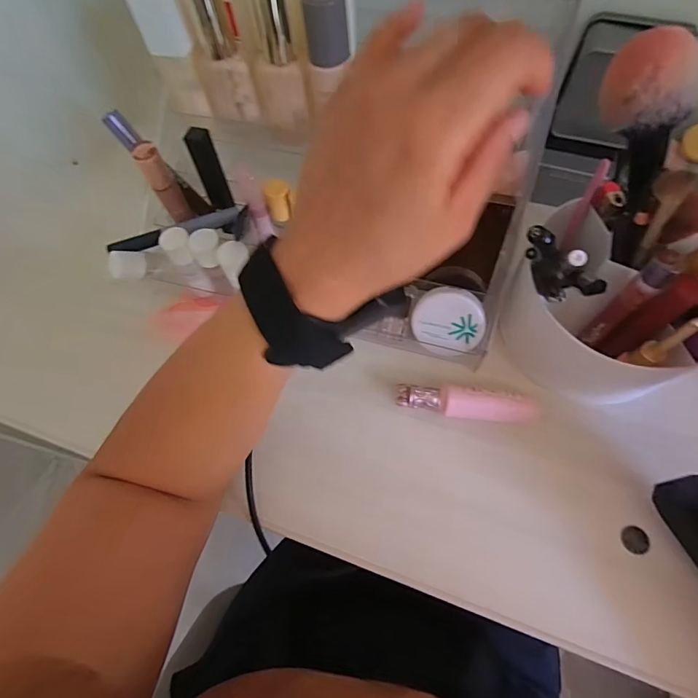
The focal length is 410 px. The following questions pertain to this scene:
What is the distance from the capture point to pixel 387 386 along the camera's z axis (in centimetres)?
36.9

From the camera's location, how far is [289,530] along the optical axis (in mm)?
314

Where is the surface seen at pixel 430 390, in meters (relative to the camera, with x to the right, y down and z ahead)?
(0.065, 0.033, 0.326)

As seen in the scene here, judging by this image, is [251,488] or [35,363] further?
[35,363]

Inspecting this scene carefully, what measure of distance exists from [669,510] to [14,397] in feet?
2.26

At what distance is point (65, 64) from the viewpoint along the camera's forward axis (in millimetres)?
435

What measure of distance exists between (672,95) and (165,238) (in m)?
0.33

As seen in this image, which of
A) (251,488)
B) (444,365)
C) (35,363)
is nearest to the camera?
(251,488)

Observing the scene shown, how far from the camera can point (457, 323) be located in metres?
0.33

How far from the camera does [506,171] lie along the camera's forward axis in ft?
0.97

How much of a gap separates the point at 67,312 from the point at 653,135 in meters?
0.64

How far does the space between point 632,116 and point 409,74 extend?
0.14m

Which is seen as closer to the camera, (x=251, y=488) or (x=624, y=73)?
(x=624, y=73)

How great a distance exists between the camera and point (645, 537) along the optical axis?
11.50 inches

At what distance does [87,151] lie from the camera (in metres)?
0.49

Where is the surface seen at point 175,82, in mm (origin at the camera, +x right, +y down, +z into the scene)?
(-144, -220, 342)

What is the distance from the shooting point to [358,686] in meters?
0.22

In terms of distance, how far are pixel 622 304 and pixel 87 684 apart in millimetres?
344

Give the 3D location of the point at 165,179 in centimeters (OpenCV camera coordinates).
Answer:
(-14.5, -13.4, 32.8)

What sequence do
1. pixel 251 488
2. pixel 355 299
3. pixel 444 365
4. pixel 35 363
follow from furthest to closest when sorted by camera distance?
pixel 35 363 > pixel 444 365 > pixel 251 488 > pixel 355 299

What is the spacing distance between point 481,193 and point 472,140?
0.108ft

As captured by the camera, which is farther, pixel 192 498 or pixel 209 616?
pixel 209 616

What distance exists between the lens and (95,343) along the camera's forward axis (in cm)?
63.5
